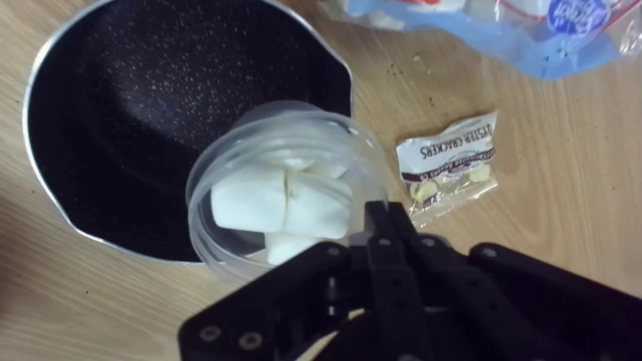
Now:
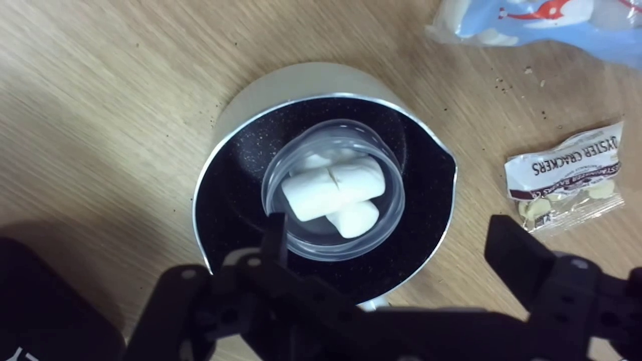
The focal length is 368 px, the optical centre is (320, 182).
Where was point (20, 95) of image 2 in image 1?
out of view
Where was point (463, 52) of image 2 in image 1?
[356, 33]
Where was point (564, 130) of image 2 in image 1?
[448, 117]
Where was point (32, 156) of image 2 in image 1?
out of view
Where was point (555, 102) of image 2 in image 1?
[441, 90]
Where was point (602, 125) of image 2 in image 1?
[479, 113]
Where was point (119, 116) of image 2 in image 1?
out of view
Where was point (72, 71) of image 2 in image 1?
out of view
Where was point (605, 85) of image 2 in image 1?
[482, 77]
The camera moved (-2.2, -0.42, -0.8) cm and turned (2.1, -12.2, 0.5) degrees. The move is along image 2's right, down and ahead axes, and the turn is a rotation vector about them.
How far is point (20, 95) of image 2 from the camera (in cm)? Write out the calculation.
Match in image 1: out of view, so can't triangulate
Depth ≈ 24.4 cm
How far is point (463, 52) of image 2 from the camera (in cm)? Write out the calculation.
Match in image 1: (356, 33)
Lens distortion: small
Corrected for the turn = (356, 33) rotated by (-2.1, 12.2, -0.5) degrees = (436, 42)
Shift in x = 436 - 463 = -27 px
Pixels from centre = 436 - 320 = 116 px
Depth = (focal length * move right - pixels from centre * move ahead) / shift = (368 * (-2.2) - 116 * (-0.8)) / (-27) = (-809.6 - (-92.8)) / (-27) = -716.8 / (-27) = 26.5 cm
